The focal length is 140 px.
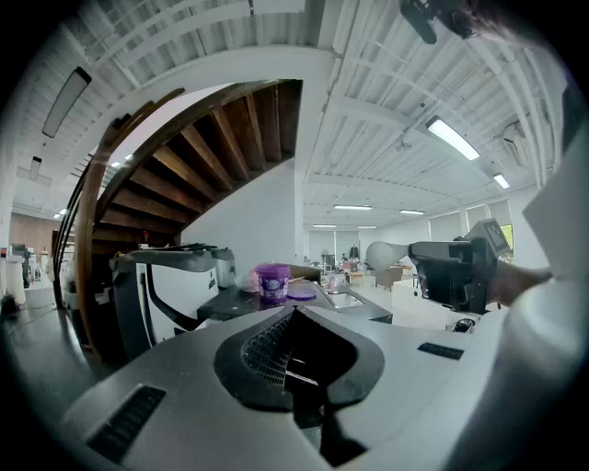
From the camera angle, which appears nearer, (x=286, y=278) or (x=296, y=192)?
(x=286, y=278)

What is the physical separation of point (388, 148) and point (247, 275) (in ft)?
8.511

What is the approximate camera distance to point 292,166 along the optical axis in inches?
80.20

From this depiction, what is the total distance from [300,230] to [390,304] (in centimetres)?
291.3

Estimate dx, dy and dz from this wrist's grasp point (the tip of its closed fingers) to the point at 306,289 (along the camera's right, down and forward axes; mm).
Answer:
(76, 265, 713)

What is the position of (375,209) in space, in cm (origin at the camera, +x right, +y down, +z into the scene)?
(267.8, -93.3, 412.8)

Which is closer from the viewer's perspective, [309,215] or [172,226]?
[172,226]

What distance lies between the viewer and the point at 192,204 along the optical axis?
1.559 m

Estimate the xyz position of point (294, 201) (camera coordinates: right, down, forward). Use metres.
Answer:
(0.011, -0.529, 2.010)

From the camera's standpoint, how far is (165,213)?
4.294 ft

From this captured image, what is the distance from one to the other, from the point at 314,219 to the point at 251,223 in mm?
3134

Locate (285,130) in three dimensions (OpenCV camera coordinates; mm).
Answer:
(-92, -1331, 1465)

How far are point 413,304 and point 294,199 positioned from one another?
3007mm

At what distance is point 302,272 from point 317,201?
117.22 inches

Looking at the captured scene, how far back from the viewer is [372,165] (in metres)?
2.245

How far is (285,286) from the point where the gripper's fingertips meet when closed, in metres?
0.570

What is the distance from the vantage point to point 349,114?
105.0 cm

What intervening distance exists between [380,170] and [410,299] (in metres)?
2.668

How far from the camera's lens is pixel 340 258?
5173 mm

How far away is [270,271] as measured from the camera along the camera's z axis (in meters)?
0.621

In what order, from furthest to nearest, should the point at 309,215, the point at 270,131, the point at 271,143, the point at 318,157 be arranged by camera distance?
the point at 309,215, the point at 318,157, the point at 271,143, the point at 270,131

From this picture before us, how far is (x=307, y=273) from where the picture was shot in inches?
59.83

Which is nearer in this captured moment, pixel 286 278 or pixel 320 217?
pixel 286 278

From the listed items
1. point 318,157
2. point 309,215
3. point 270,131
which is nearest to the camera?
point 270,131

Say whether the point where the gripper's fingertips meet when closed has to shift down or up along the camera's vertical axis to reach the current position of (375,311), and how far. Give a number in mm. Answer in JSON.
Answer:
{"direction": "down", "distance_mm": 514}

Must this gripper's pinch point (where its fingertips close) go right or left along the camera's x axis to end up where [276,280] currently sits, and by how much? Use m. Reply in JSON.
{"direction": "left", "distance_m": 0.084}

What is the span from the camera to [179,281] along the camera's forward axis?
612 mm
